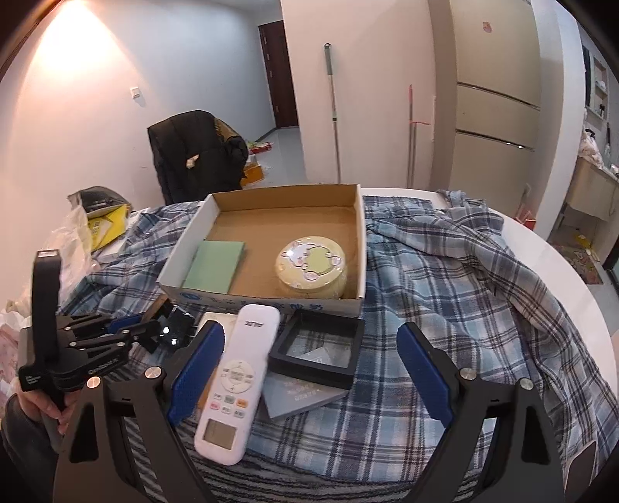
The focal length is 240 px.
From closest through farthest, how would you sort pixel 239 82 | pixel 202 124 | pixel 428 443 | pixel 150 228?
1. pixel 428 443
2. pixel 150 228
3. pixel 202 124
4. pixel 239 82

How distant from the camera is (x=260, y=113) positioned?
3374 mm

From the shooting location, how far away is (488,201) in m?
1.053

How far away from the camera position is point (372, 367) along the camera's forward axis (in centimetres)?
19.4

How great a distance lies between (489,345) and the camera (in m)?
0.179

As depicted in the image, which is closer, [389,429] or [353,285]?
[389,429]

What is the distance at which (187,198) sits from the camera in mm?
1451

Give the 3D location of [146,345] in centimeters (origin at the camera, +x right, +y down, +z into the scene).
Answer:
(-18.5, 9.9, 21.2)

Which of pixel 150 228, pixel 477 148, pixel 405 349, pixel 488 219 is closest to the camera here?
pixel 405 349

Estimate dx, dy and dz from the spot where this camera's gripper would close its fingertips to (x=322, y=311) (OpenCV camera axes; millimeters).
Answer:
(13, 15, 100)

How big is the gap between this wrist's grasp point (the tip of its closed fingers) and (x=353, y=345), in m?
0.073

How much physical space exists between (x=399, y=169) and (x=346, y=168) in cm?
39.0

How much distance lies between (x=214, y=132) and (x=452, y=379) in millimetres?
1564

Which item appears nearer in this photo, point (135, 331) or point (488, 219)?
point (135, 331)

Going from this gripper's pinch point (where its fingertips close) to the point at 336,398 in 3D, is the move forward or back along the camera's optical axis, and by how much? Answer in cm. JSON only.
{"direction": "forward", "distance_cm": 3.7}

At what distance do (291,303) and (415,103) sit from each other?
1.586 metres

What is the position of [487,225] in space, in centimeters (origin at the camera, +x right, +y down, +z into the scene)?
(26.0, -4.7, 27.1)

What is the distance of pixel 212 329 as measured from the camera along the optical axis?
0.100 m

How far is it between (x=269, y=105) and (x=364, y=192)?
419.6 centimetres

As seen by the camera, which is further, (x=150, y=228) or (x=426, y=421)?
(x=150, y=228)

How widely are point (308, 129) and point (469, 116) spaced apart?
3.528 feet

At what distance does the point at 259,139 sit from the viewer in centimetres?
348.7

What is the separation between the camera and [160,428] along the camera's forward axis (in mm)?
43

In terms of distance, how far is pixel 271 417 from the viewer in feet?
0.501

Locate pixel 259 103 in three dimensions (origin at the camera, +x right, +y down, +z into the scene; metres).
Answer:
(-0.811, -2.581, 3.293)

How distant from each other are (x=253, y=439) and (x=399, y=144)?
1700 mm

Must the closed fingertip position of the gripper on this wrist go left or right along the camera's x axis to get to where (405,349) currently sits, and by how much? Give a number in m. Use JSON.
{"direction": "right", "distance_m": 0.043}
